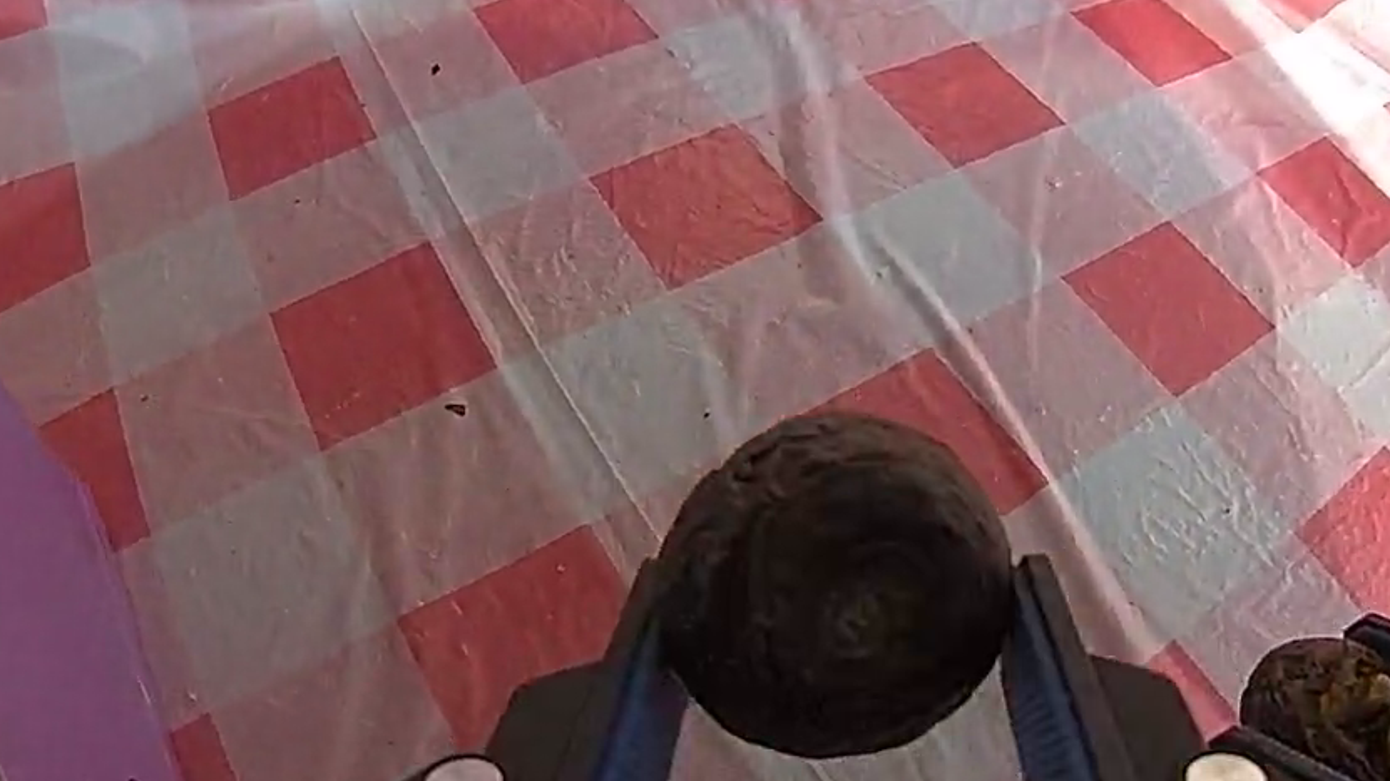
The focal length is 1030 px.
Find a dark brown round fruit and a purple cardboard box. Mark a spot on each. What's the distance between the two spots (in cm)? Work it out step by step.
Dark brown round fruit: pixel (837, 576), depth: about 10.3 cm
Purple cardboard box: pixel (17, 576), depth: about 14.0 cm
Gap across the image: about 15.2 cm
Depth gap = 14.0 - 10.3 = 3.7 cm
Distance = sqrt(gap across the image^2 + depth gap^2) = sqrt(15.2^2 + 3.7^2) = 15.6 cm
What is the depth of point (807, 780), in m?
0.228
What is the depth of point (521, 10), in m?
0.381
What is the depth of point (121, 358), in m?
0.262
